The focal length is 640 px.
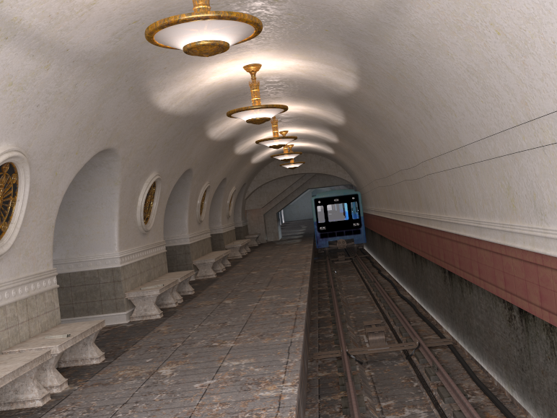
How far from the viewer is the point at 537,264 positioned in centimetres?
618

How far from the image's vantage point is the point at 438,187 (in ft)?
34.3

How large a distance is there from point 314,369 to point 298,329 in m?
2.02

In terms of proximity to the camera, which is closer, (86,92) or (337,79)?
(86,92)

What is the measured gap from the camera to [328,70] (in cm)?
1016

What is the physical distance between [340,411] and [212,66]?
5.35 meters

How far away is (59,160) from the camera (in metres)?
8.12

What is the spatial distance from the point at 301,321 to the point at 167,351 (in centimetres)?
201

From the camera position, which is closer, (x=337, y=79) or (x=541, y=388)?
(x=541, y=388)

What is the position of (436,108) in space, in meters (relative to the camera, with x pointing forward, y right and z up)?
(8.01, 2.00, 1.27)

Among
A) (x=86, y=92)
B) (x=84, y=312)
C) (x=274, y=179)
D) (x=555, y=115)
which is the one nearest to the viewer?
(x=555, y=115)

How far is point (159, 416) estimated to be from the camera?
5645 millimetres

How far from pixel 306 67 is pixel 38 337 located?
5717mm

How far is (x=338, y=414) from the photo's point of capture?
26.8ft

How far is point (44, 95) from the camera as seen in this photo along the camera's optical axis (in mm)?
6847

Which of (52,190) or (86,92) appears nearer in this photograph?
(86,92)

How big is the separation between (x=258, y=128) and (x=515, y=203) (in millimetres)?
12031

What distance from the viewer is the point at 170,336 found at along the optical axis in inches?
369

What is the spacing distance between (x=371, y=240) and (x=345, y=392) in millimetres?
19476

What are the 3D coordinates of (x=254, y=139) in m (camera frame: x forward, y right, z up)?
(19.79, -0.74, 2.14)

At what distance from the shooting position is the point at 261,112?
10038mm

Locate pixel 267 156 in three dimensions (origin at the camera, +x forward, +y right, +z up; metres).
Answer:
(26.24, -0.45, 2.16)

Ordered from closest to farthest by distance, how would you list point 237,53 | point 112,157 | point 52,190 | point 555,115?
1. point 555,115
2. point 52,190
3. point 237,53
4. point 112,157
